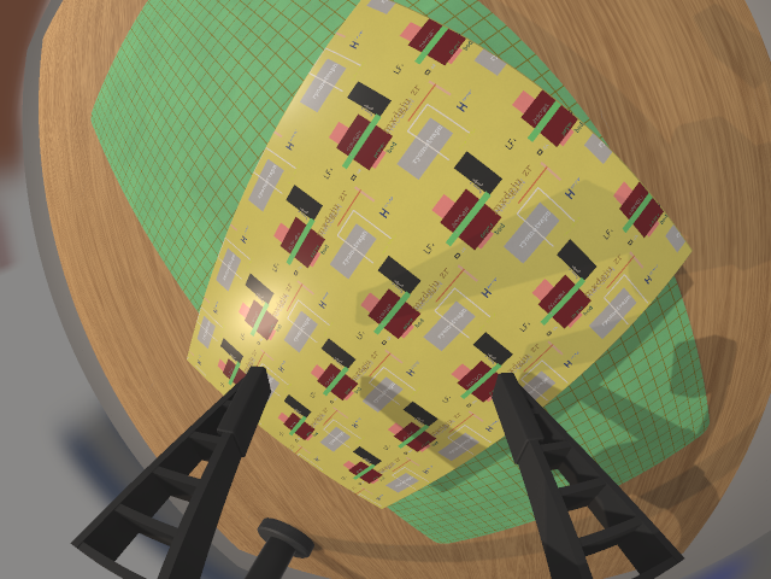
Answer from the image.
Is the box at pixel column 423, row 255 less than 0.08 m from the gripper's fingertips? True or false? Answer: True
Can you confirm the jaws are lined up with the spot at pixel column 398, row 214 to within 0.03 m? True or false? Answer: False
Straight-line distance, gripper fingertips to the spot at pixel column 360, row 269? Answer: About 0.051 m
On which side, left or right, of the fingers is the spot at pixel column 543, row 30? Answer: Right
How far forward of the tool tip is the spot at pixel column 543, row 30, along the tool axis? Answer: About 0.071 m
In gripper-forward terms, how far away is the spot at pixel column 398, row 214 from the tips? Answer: About 0.030 m
